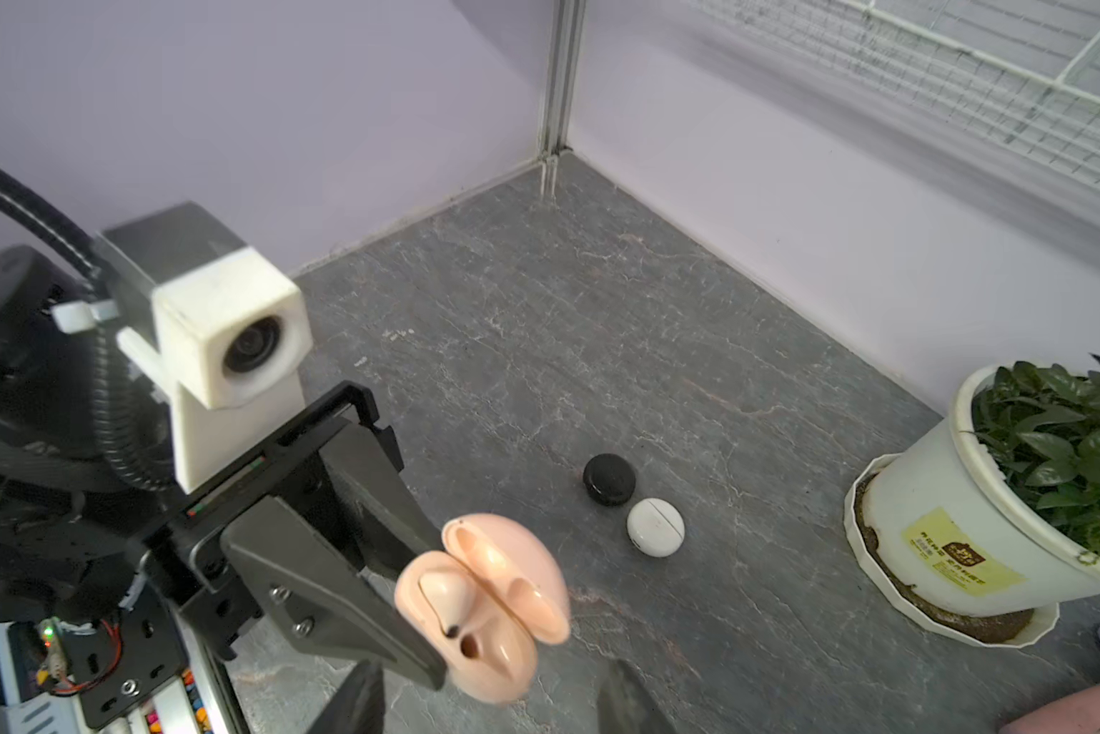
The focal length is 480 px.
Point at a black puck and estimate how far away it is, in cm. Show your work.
Position in the image: (608, 475)
Opposite edges: (609, 453), (609, 506)
Apparent size = 506 - 453 = 53 px
Real size ~ 4.9 cm
Distance = focal length * real size / apparent size = 480 * 4.9 / 53 = 44.4 cm
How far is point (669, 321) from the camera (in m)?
0.592
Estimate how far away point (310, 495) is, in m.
0.176
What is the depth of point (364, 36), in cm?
54.3
